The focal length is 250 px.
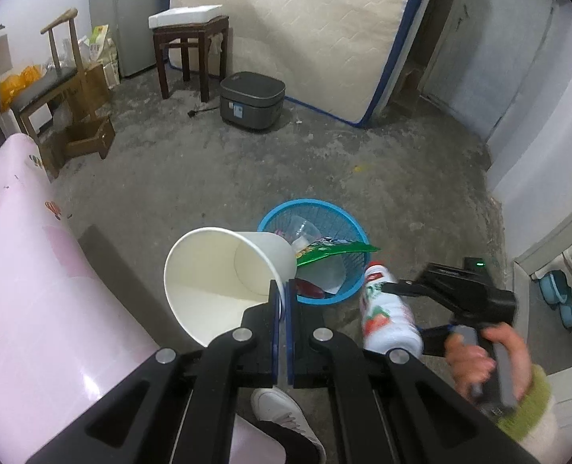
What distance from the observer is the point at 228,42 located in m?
1.086

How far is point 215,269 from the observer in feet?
0.504

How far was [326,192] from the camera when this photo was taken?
2.968ft

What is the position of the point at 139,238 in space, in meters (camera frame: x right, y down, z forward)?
(-0.475, 0.024, 0.692)

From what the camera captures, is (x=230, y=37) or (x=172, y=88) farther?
(x=172, y=88)

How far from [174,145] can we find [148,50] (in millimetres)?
1159

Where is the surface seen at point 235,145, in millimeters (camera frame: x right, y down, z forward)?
(-212, -367, 978)

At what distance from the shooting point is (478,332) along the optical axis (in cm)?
18.7

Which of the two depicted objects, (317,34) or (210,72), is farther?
(210,72)

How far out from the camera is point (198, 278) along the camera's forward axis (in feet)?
0.473

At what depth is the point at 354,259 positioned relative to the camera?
0.568m

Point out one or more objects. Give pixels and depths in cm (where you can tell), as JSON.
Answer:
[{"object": "green wrapper", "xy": [334, 249]}, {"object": "grey rice cooker", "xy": [251, 100], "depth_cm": 89.4}, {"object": "white shoe", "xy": [282, 412], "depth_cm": 45.5}, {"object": "blue mesh trash basket", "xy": [356, 228]}, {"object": "dark wooden stool", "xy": [204, 59], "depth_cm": 91.3}, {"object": "pink-covered table", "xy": [34, 292]}]

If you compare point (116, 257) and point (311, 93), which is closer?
point (116, 257)

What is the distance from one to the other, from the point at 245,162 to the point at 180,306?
0.863 meters

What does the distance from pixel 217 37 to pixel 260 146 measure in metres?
0.723

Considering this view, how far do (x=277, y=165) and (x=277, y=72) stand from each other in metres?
0.646

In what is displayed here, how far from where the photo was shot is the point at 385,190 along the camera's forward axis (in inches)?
38.26

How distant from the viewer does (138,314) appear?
0.572 meters
